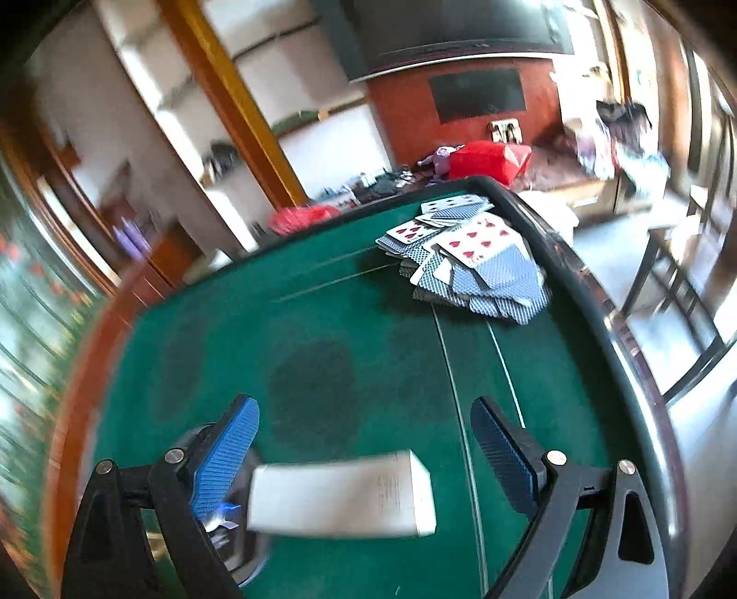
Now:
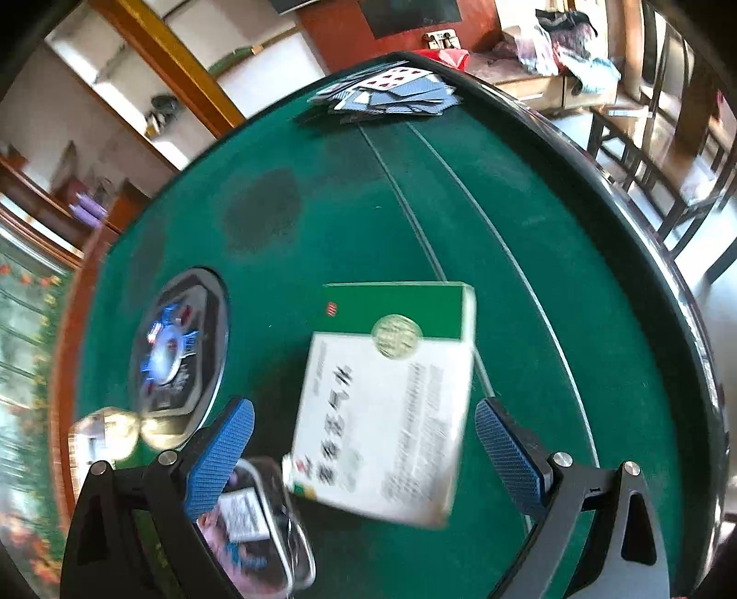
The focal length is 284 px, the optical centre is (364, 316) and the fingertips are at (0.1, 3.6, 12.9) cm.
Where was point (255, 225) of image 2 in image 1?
[305, 418]
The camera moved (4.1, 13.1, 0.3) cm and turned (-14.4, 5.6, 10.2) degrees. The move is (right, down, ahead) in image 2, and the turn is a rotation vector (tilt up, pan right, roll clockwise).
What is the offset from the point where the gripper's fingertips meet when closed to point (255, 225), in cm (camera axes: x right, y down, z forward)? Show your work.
In image 1: (305, 418)
Lens distortion: too large to triangulate
Estimated depth ≈ 25.8 cm
Right of the camera ≈ -10.9 cm
Down from the camera ≈ -9.1 cm
Offset = (right, down, depth) − fingertips = (-10.9, -9.1, 25.8) − (0.1, 3.6, 12.9) = (-11.0, -12.7, 12.9) cm
Between the fingers? no
